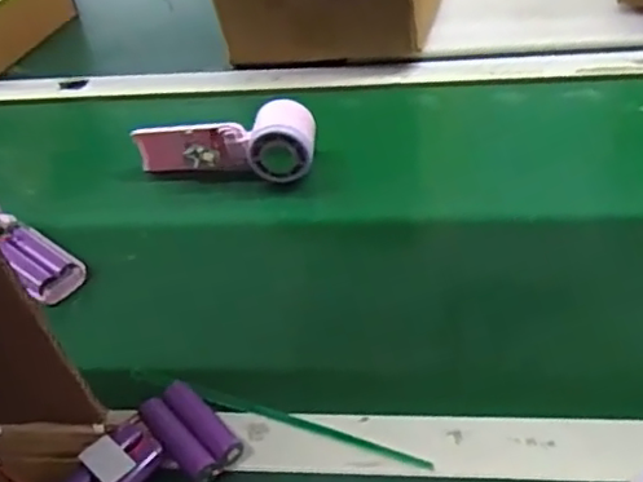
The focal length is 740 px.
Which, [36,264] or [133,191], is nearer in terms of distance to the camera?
[36,264]

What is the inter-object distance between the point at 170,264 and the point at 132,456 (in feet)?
0.63

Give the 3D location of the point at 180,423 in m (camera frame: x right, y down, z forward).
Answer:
(-0.088, 0.113, 0.464)

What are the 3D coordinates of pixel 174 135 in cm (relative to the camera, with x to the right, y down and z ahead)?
(-13.3, -9.5, 67.7)

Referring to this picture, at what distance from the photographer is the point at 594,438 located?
430mm

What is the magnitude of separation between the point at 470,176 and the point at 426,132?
2.68 inches

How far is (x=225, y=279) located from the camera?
0.60 meters

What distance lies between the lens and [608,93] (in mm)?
707

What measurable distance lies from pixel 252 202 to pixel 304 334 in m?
0.14

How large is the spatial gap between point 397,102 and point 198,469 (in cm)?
42.9

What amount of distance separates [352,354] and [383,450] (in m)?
0.15

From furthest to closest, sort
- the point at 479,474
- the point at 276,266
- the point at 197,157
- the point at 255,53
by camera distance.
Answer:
the point at 255,53
the point at 197,157
the point at 276,266
the point at 479,474

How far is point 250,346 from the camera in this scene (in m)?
0.56

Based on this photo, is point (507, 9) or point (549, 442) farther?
point (507, 9)

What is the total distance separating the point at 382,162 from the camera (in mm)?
680

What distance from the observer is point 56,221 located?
0.66 m

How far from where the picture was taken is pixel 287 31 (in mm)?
774

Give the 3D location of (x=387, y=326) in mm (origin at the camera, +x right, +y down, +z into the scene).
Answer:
(54, 70, 606)

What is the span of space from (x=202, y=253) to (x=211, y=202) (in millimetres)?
66

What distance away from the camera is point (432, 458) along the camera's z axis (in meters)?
0.44

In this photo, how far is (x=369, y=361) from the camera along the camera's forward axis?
1.939ft

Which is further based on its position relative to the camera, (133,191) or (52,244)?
(133,191)

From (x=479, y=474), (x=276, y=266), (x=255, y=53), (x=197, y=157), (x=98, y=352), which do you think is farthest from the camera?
(x=255, y=53)
